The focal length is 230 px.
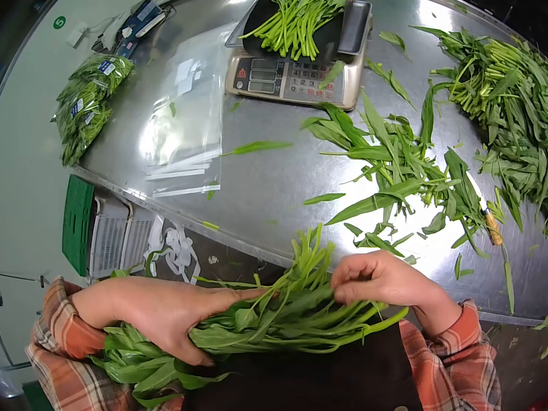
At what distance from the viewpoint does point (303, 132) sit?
489 millimetres

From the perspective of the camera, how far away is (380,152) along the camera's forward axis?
1.416 ft

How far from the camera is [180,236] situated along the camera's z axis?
4.749ft

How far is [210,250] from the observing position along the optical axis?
4.384 feet

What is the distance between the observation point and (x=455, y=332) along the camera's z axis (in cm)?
18.3

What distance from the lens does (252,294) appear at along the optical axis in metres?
0.19

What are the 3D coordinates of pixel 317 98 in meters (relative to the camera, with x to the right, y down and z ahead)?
(0.093, -0.240, 0.457)

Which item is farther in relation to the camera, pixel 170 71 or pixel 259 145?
pixel 170 71

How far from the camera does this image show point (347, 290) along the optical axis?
22.4cm

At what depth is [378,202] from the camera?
0.42 meters

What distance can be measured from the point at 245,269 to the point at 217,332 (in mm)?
1109

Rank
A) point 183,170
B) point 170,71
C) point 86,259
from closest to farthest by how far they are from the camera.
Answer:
1. point 183,170
2. point 170,71
3. point 86,259

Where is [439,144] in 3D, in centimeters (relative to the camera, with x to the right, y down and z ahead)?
(37.0, -14.3, 39.1)

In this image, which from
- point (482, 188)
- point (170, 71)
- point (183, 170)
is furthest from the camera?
point (170, 71)

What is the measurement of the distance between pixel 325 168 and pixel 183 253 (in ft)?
4.12

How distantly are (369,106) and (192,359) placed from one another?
55.8cm

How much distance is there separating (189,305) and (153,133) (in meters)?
0.64

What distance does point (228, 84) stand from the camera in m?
0.53

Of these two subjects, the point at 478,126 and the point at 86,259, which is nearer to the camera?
the point at 478,126

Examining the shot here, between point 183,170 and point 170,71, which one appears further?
point 170,71

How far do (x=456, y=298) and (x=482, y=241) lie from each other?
14.7cm

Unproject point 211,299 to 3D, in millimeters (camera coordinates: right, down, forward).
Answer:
(-56, 82, 180)

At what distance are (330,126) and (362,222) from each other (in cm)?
22.2
